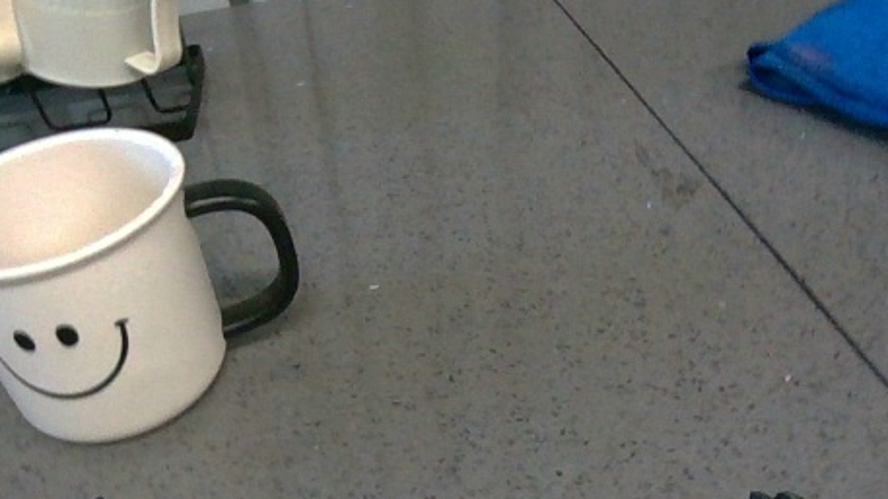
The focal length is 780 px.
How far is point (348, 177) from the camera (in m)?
0.415
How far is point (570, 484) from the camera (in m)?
0.250
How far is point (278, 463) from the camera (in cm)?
27.1
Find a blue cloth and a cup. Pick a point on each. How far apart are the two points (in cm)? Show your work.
Blue cloth: at (877, 59), depth ≈ 38.5 cm
Cup: at (117, 272), depth ≈ 24.4 cm
Offset in the image plane ≈ 36.1 cm
Depth offset = 38.5 - 24.4 = 14.1 cm
Straight-line distance = √(offset in the image plane² + depth offset²) = √(36.1² + 14.1²) = 38.8 cm
